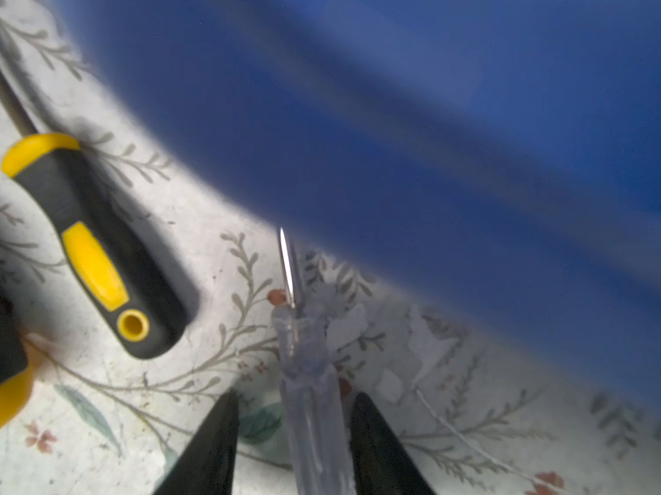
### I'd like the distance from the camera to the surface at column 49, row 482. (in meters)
approximately 0.092 meters

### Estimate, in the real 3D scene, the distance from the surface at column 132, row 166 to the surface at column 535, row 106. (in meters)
approximately 0.110 meters

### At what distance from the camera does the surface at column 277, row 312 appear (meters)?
approximately 0.087 meters

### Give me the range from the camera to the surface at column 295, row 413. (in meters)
approximately 0.085 meters

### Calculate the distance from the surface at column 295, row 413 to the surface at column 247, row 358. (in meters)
approximately 0.021 meters

